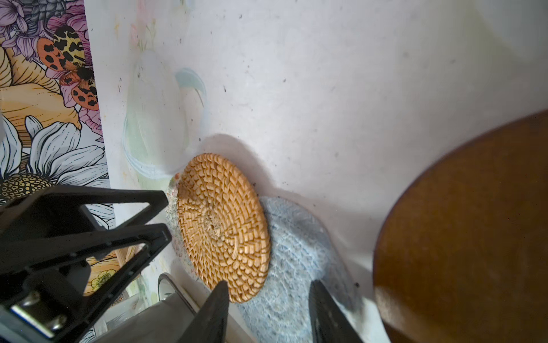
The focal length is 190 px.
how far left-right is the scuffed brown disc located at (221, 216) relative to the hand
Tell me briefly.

For the scuffed brown disc located at (221, 216): 3.3cm left.

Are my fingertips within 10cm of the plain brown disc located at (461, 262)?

Yep.

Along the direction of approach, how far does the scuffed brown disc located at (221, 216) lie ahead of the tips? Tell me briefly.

About 5.5cm along the axis.

